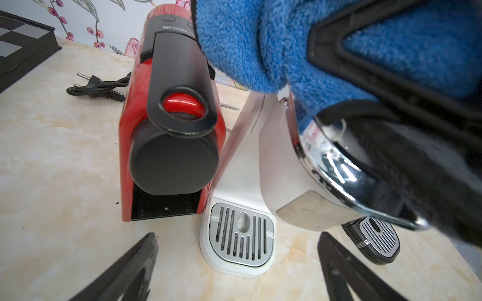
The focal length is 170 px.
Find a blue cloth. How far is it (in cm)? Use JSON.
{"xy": [405, 38], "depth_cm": 4.9}
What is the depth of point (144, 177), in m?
0.117
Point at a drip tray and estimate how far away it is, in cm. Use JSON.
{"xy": [241, 230], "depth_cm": 25.4}
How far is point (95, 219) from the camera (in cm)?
21.4
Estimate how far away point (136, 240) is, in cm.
21.6
